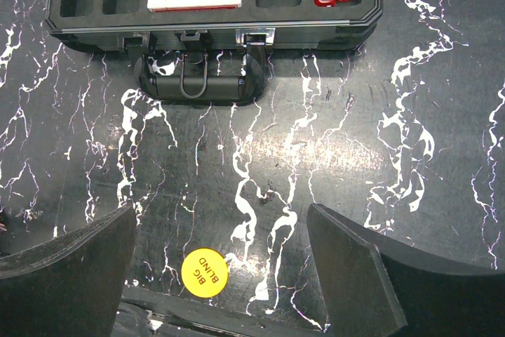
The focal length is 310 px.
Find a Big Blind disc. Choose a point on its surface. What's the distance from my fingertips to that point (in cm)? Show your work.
Where the fingertips would meet: pixel (222, 210), depth ≈ 14.9 cm
Big Blind disc: pixel (204, 273), depth ≈ 31.0 cm
Forward = object depth - fingertip depth = 31.0 - 14.9 = 16.1 cm
Right of the fingertips ≈ -2.1 cm
Down from the fingertips ≈ 8.5 cm
Total distance = sqrt(forward^2 + right^2 + down^2) = sqrt(16.1^2 + (-2.1)^2 + 8.5^2) = 18.3 cm
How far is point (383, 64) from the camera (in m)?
0.30
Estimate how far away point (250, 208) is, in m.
0.31
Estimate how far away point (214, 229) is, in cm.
31.7
